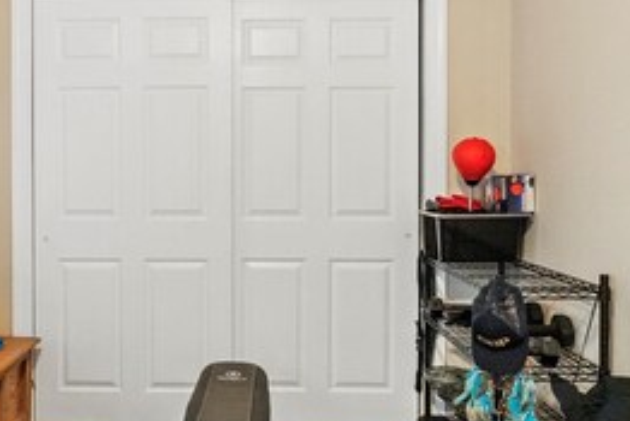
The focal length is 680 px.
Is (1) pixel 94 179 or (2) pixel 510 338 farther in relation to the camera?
(1) pixel 94 179

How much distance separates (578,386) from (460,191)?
1.09 metres

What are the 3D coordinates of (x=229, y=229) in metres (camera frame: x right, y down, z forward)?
(-0.43, 0.09, 3.27)

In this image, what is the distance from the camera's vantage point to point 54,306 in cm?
321

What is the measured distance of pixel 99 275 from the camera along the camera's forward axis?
3231 millimetres

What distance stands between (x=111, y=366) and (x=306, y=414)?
986 millimetres

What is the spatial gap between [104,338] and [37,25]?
5.17ft

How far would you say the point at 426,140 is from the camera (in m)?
3.33

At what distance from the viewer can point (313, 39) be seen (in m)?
3.29

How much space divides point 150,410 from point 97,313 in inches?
21.3

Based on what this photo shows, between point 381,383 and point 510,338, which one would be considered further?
point 381,383

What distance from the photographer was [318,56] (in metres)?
3.29

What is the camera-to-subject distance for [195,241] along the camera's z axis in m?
3.26

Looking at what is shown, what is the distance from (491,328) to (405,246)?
42.7 inches

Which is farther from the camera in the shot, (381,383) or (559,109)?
(381,383)

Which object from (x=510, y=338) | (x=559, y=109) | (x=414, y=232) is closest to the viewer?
(x=510, y=338)

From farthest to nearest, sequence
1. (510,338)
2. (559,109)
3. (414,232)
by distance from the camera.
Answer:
(414,232)
(559,109)
(510,338)

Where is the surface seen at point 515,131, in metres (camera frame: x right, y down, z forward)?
(0.90, -0.37, 3.27)

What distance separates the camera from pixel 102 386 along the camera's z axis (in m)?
3.26

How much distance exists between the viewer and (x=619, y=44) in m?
2.32

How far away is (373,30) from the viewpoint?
3324 mm

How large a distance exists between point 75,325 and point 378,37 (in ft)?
6.72

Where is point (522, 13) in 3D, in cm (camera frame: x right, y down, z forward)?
(91, -89, 316)
